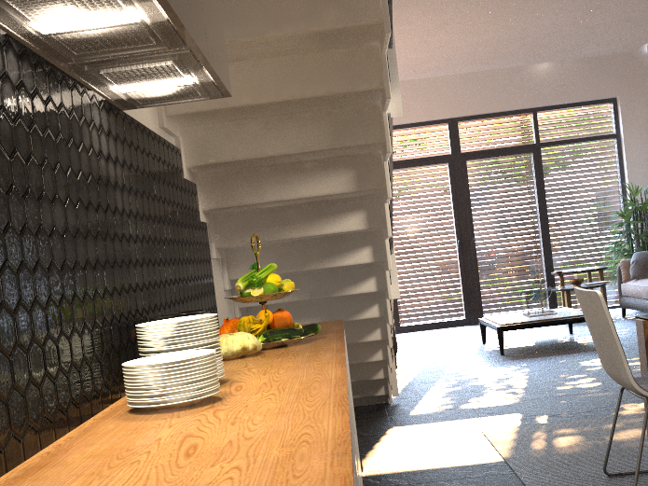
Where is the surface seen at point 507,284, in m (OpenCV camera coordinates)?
(2.60, 0.60, 11.71)

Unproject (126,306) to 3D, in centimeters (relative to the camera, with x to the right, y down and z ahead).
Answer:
(-56, 18, 231)

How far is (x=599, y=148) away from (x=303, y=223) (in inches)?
341

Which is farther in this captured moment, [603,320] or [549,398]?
[549,398]

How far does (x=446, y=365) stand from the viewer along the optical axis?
26.5 feet

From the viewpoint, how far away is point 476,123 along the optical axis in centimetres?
1175

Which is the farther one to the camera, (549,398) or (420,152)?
(420,152)

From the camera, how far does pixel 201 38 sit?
2033 millimetres

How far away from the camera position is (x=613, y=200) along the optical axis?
11.7m

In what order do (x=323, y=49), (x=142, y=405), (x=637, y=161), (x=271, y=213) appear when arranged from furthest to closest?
(x=637, y=161)
(x=271, y=213)
(x=323, y=49)
(x=142, y=405)

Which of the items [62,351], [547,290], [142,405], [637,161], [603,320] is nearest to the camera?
[62,351]

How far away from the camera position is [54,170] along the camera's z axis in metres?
1.86

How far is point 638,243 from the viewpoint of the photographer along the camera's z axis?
35.6 ft

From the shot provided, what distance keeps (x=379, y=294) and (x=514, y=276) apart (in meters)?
7.13

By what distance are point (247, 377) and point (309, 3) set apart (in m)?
1.40

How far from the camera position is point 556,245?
1170 centimetres

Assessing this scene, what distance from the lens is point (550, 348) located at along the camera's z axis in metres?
8.40

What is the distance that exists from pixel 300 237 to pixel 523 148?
26.9ft

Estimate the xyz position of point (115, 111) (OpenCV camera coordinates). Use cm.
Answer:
(-62, -39, 247)

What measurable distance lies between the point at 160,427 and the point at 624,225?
9871 millimetres

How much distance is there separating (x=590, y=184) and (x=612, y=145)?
0.60m

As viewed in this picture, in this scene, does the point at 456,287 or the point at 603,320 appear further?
the point at 456,287

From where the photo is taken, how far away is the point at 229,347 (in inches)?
107
